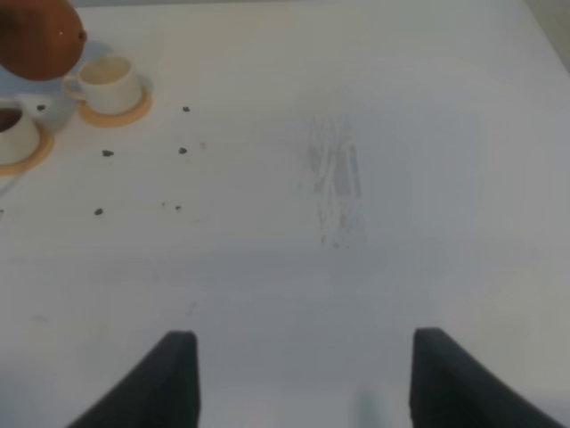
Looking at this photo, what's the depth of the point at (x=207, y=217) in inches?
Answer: 18.3 in
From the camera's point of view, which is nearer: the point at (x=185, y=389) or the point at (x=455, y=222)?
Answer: the point at (x=185, y=389)
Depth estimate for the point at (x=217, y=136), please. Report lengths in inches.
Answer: 20.9 in
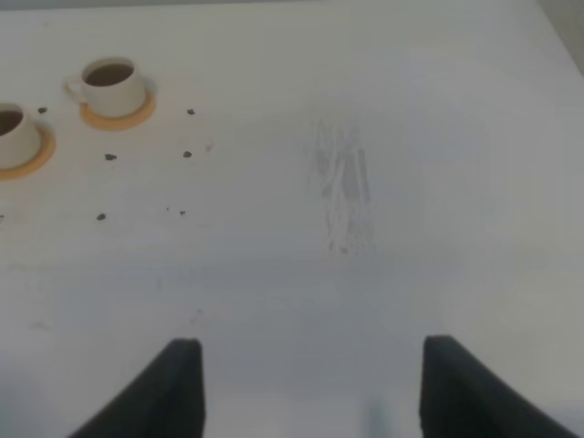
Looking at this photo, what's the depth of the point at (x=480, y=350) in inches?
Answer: 15.0 in
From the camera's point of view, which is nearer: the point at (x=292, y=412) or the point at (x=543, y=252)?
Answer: the point at (x=292, y=412)
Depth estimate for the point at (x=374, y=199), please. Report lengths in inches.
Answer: 18.7 in
